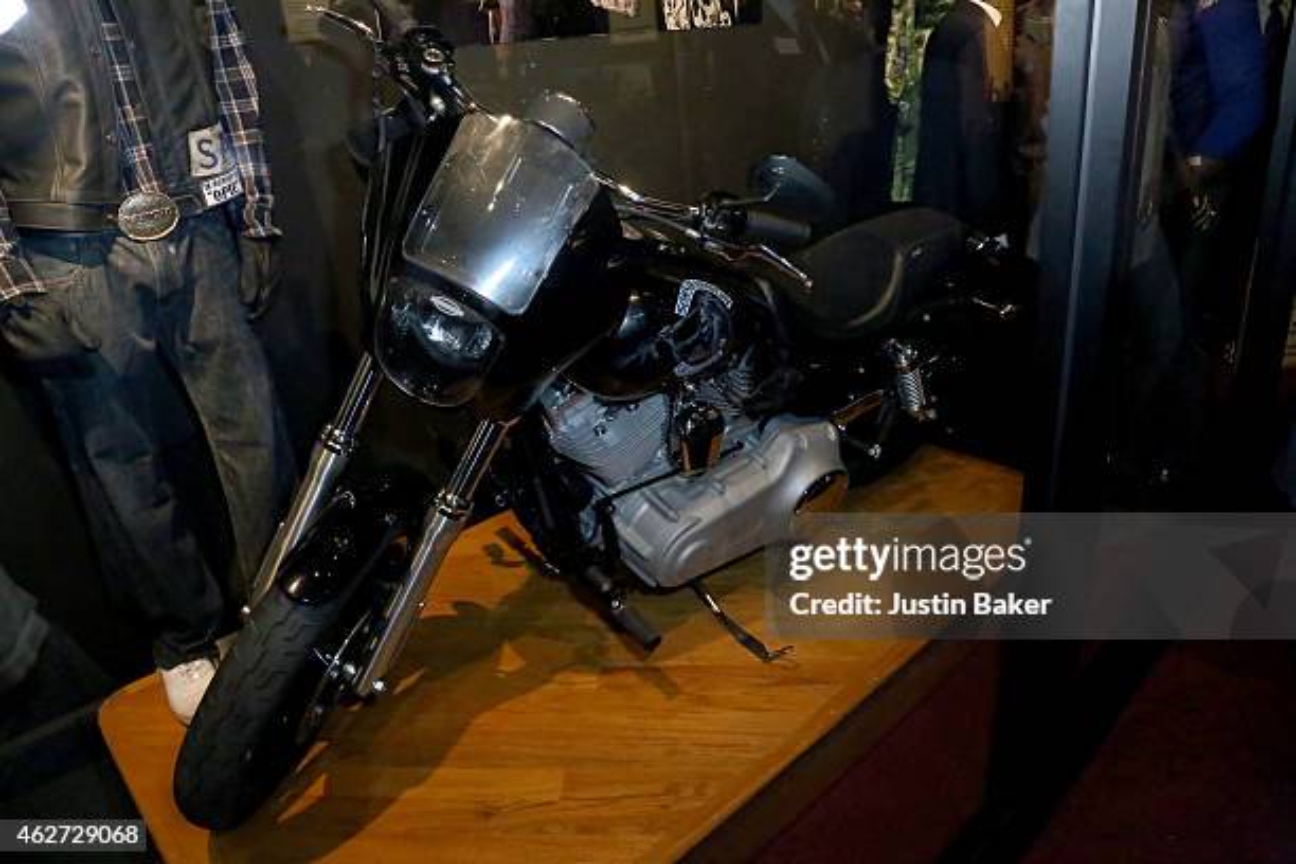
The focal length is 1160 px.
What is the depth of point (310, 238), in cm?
274.9
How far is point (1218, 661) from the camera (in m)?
2.71
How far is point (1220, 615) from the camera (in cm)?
279.1
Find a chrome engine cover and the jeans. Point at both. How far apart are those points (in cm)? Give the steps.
Chrome engine cover: at (699, 502), depth ≈ 236.0 cm
Jeans: at (134, 416), depth ≈ 234.0 cm
Offset across the image ≈ 115.7 cm
Depth offset = 236.0 - 234.0 = 2.0 cm
Straight-line distance = √(offset across the image² + depth offset²) = √(115.7² + 2.0²) = 115.7 cm
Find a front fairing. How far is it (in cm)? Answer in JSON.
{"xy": [496, 265], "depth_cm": 179.5}
